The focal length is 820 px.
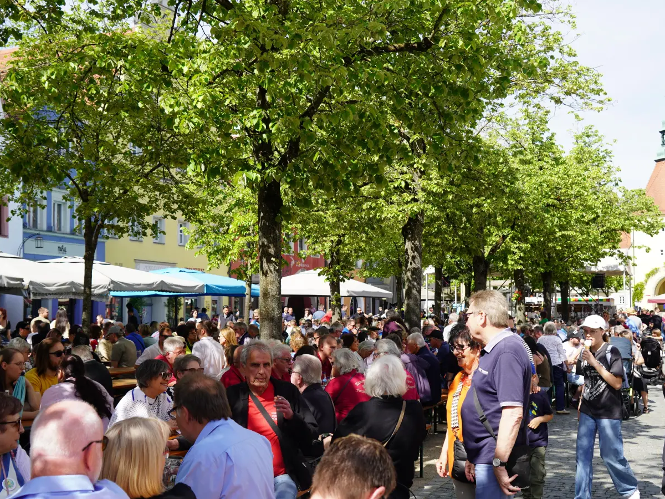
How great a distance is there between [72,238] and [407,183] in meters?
19.9

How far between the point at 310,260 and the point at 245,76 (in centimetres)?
4836

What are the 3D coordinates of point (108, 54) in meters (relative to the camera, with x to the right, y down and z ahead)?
(-2.97, -2.58, 10.90)

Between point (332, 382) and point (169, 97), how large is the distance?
15.6 feet

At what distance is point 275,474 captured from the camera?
582 centimetres

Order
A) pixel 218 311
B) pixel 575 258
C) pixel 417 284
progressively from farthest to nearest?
pixel 218 311 → pixel 575 258 → pixel 417 284

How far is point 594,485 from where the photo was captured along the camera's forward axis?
376 inches

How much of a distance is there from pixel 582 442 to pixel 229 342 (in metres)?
6.42

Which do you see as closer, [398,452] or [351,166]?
[398,452]

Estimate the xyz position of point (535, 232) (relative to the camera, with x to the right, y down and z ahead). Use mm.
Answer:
(7982, -688, 32485)

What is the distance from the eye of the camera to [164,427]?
153 inches

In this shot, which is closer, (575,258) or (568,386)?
(568,386)

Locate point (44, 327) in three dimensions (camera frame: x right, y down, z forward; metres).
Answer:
(-4.81, 1.31, 13.73)

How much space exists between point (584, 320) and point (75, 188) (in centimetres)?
1136

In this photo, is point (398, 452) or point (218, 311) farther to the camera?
point (218, 311)

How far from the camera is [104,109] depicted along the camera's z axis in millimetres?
13672

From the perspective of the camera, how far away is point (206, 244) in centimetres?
3113

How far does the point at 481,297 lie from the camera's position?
5381mm

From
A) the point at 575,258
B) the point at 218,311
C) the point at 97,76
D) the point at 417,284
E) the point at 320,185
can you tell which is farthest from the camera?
the point at 218,311

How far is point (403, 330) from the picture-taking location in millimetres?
16659

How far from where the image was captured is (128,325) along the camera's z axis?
1601cm

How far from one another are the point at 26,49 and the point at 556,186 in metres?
23.3

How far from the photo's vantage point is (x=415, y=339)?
11.3 meters
